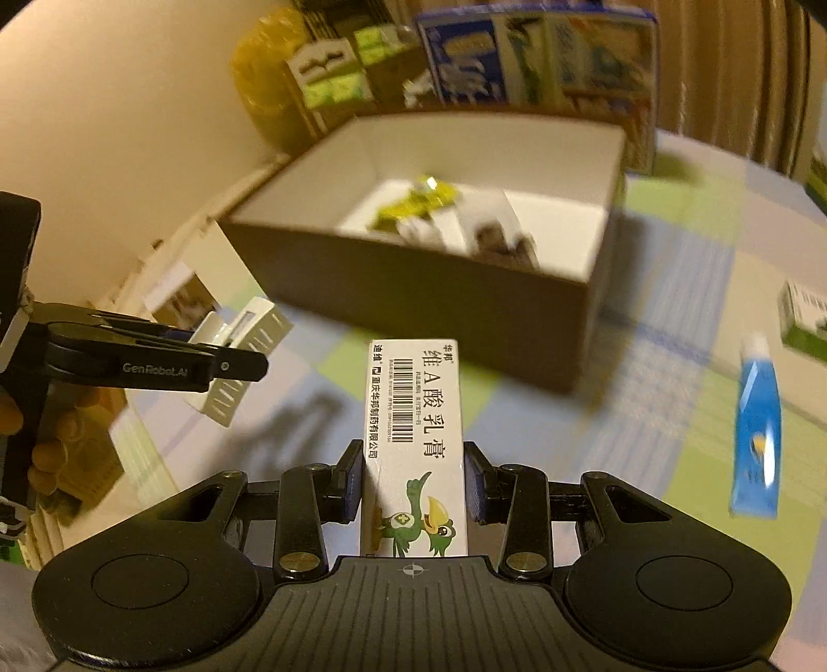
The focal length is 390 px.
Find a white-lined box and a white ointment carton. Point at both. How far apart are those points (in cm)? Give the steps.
White-lined box: at (465, 289), depth ≈ 23.0 cm
White ointment carton: at (416, 444), depth ≈ 12.9 cm
Offset in the image plane ≈ 7.7 cm
Depth offset = 23.0 − 12.9 = 10.1 cm
Straight-line distance = √(offset in the image plane² + depth offset²) = √(7.7² + 10.1²) = 12.7 cm
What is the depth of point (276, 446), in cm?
29.8
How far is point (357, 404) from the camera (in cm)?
30.6
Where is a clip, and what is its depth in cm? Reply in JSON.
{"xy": [262, 329], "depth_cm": 23.6}
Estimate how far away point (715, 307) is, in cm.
27.2
